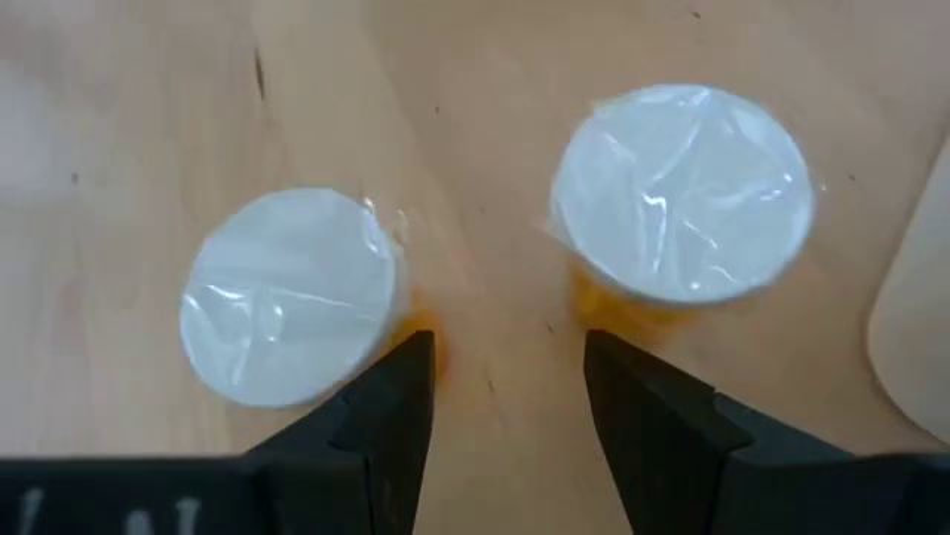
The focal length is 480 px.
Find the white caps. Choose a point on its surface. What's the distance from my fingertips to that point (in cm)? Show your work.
Where the fingertips would meet: at (519, 350), depth ≈ 10.9 cm
White caps: at (683, 193), depth ≈ 8.6 cm
Forward = object depth - fingertip depth = 8.6 - 10.9 = -2.3 cm
Right of the fingertips ≈ 2.7 cm
Down from the fingertips ≈ -3.2 cm
Straight-line distance = √(forward² + right² + down²) = √((-2.3)² + 2.7² + (-3.2)²) = 4.8 cm
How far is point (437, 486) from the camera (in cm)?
13.9
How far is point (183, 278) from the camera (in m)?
0.176
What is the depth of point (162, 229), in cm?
18.5
